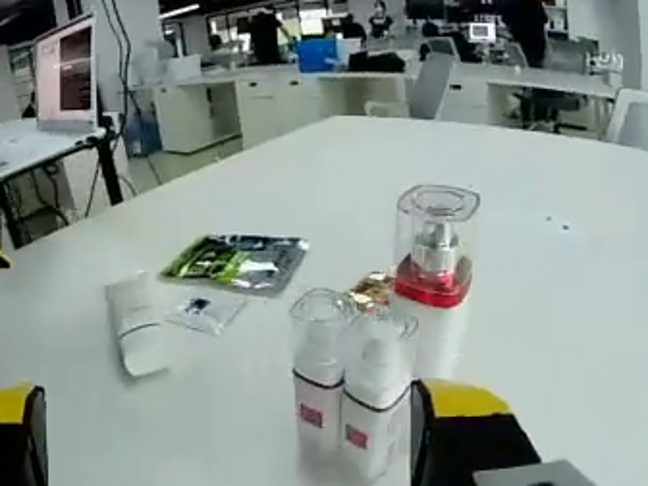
The estimated distance from the red-collared bottle at column 434, row 257 to the skincare bottles at column 365, row 392 is 2.8 inches.
The depth of point column 533, row 213 minus the depth of the red-collared bottle at column 434, row 257 comes out to 14.0 inches.
Relative to the camera, the skincare bottles at column 365, row 392 sit at a depth of 7.4 inches.
The camera's distance to point column 176, row 255 is greater than its distance to point column 363, row 405 by 12.5 inches.
Point column 319, row 157 appears at a camera distance of 34.2 inches.
Point column 436, row 72 appears at a camera distance of 80.1 inches.
The camera's distance to point column 400, row 68 comes out to 97.9 inches.
Along the camera's viewing axis, point column 216, row 404 is 11.4 inches out.
